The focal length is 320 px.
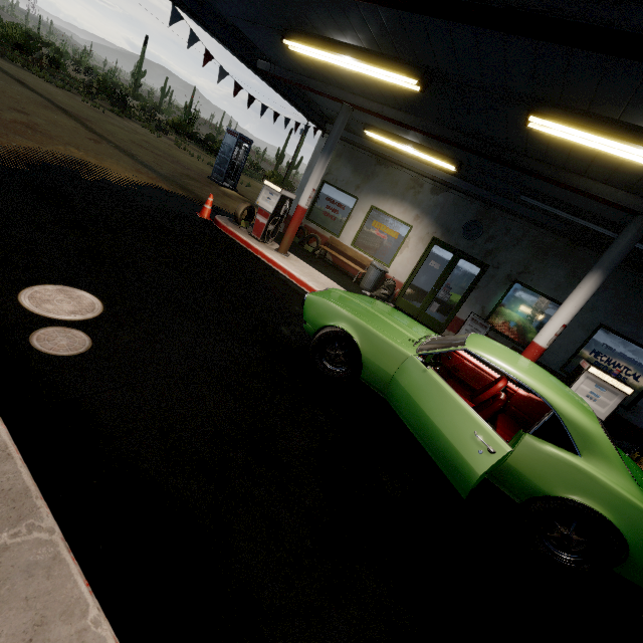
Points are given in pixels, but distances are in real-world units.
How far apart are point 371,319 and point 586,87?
3.41 meters

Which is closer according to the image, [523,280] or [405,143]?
[405,143]

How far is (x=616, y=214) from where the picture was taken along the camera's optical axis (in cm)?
621

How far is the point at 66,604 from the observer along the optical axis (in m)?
1.35

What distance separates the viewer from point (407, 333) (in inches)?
178

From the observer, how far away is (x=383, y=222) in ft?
36.8

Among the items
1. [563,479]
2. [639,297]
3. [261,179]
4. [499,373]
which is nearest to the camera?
[563,479]

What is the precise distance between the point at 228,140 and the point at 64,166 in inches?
414

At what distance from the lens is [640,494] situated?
3.02m

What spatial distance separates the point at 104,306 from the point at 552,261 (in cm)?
1032

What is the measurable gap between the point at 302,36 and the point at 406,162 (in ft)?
18.6

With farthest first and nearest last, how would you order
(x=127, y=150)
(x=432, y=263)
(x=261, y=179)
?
(x=261, y=179) > (x=127, y=150) > (x=432, y=263)

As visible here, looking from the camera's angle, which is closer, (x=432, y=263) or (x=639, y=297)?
(x=639, y=297)

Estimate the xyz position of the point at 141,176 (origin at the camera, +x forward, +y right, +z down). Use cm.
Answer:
(1004, -563, -453)

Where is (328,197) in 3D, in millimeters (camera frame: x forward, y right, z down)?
(12234, 249, -4722)

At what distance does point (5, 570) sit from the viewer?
1.35 meters

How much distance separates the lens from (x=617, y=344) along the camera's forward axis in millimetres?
8320

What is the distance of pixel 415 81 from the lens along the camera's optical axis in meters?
4.82

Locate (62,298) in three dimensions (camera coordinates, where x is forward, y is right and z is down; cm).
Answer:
(332, -267, -23)

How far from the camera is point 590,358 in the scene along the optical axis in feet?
28.3

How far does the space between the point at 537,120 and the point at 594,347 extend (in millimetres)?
7120

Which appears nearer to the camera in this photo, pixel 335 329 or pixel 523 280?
pixel 335 329

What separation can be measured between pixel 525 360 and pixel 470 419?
1.69 meters
